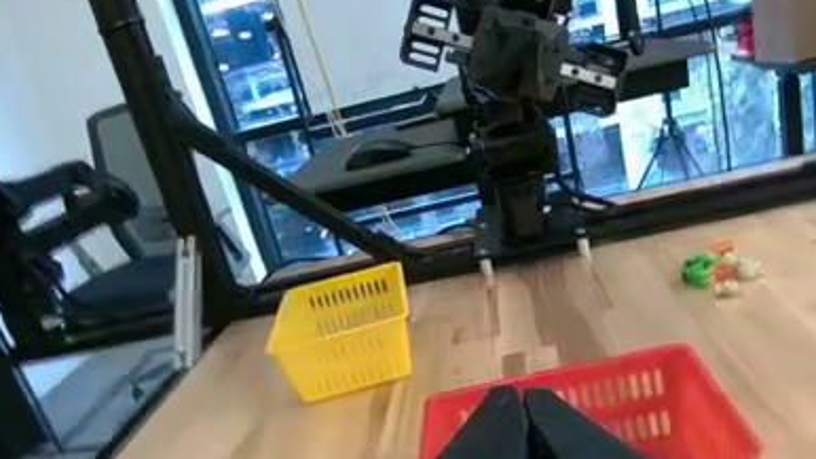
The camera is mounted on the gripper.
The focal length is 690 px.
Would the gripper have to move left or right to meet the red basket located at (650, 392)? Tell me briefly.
Pretty sure it's right.
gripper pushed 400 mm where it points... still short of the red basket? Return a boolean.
false
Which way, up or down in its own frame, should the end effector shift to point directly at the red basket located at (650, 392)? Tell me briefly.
It's down.
